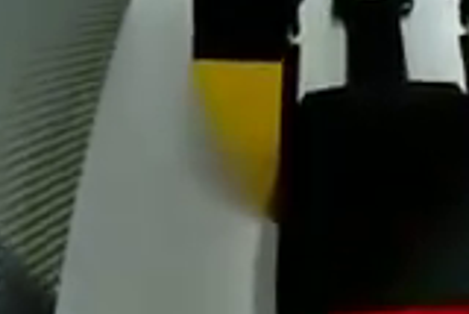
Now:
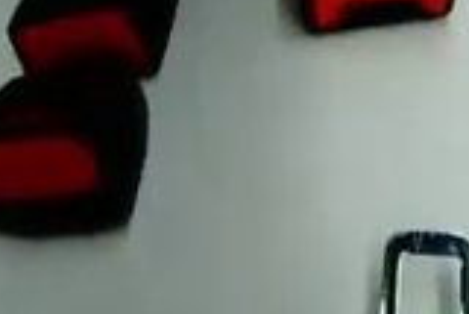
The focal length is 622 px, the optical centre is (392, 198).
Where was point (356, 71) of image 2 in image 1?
out of view
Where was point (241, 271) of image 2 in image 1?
out of view
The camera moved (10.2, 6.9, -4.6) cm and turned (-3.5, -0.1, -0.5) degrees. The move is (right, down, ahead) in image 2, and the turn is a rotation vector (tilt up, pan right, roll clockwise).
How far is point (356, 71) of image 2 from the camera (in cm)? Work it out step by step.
Same point in image 1: out of view, so can't triangulate
Depth ≈ 19.5 cm
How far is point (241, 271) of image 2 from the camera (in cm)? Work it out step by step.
Same point in image 1: out of view, so can't triangulate
Depth ≈ 16.0 cm
